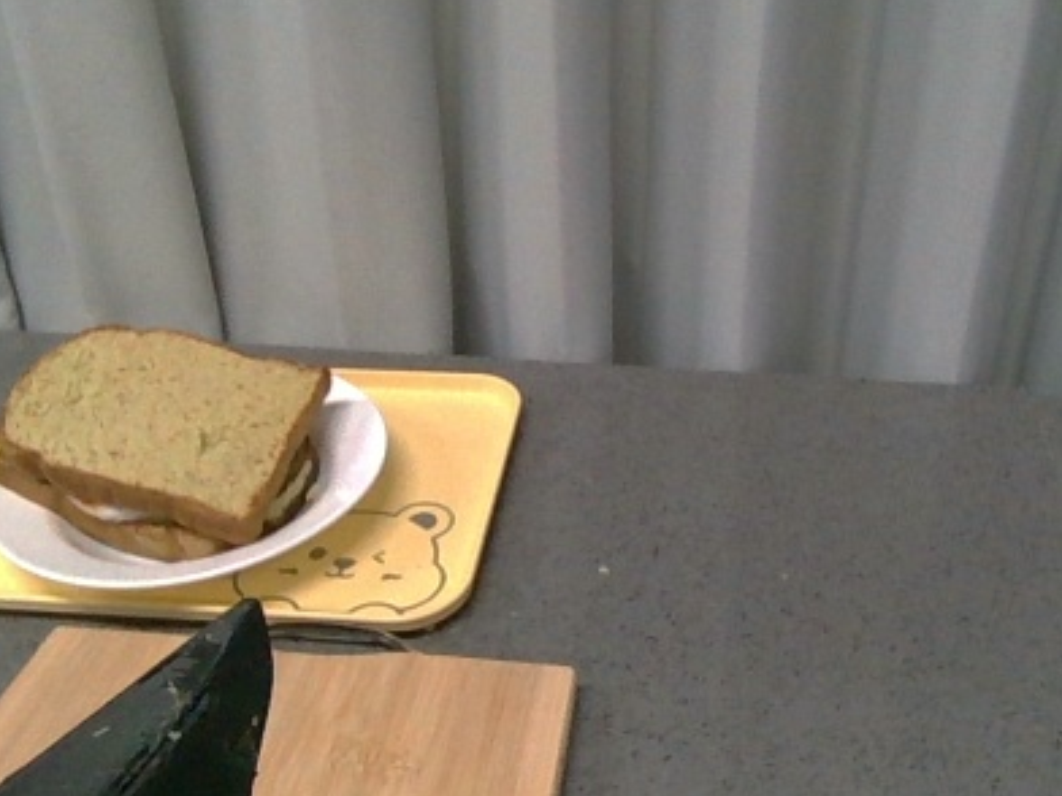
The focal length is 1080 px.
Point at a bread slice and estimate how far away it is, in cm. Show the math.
Location: (158, 434)
Edges: (6, 402), (311, 481)
Apparent size = sqrt((311 - 6)**2 + (481 - 402)**2) = 315 px
Physical size ~ 14.9 cm
Depth = focal length * physical size / apparent size = 1080 * 14.9 / 315 = 51.1 cm
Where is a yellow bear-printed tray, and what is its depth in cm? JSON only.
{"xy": [394, 564], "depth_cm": 54.9}
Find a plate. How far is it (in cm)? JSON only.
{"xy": [33, 534], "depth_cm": 52.3}
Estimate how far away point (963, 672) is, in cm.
48.6
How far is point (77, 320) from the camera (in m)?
0.763
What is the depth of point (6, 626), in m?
0.513
